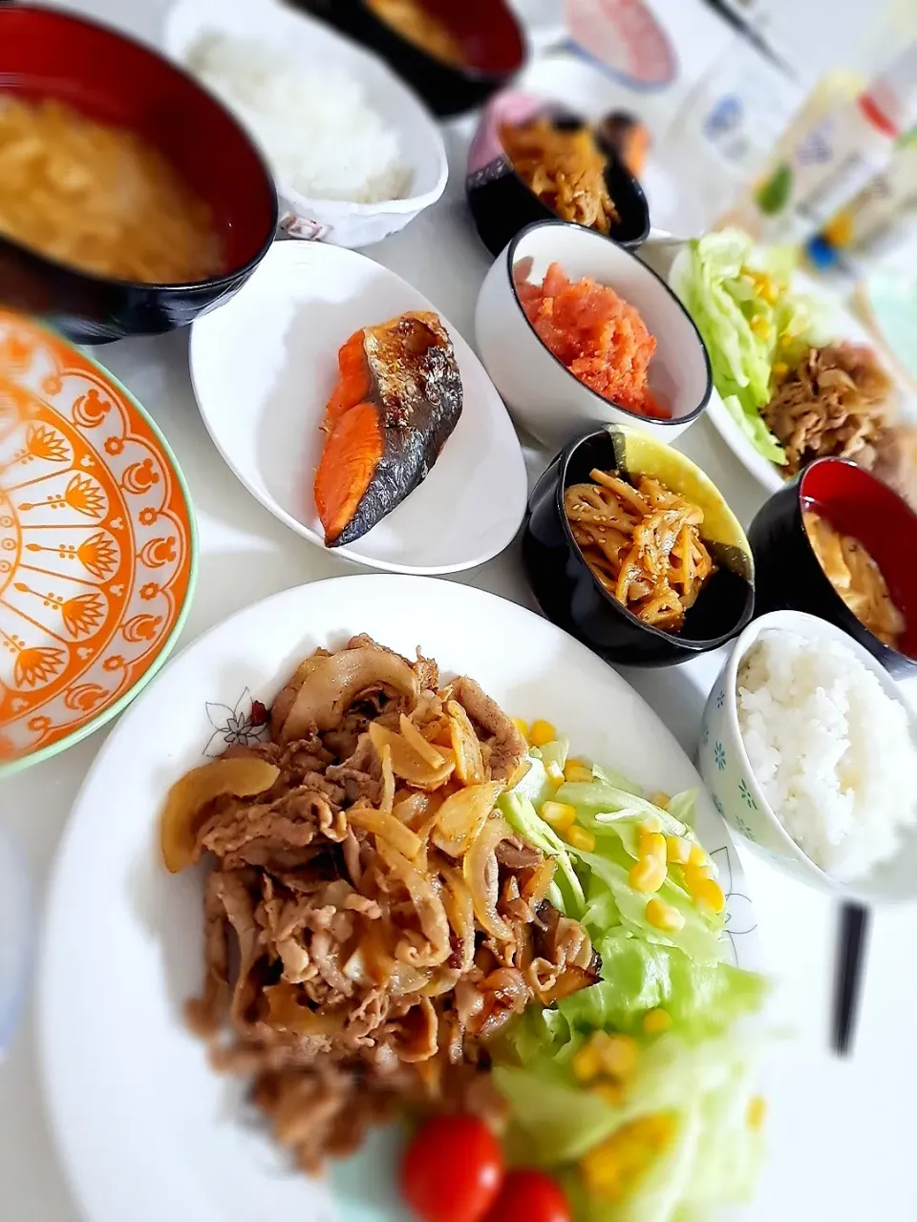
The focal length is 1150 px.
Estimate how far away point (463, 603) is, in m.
0.447
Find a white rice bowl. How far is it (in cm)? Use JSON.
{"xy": [305, 120], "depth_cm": 44.4}
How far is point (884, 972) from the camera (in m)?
0.485
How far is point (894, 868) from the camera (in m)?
0.462
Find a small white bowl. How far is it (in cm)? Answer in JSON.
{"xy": [548, 375], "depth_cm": 49.4}
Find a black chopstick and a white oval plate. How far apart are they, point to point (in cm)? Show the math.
Black chopstick: pixel (848, 973), depth ≈ 46.7 cm
White oval plate: pixel (296, 387), depth ≈ 46.2 cm
Offset across the image ≈ 32.7 cm
Depth offset = 46.7 − 46.2 = 0.5 cm
Total distance = √(offset across the image² + depth offset²) = √(32.7² + 0.5²) = 32.7 cm
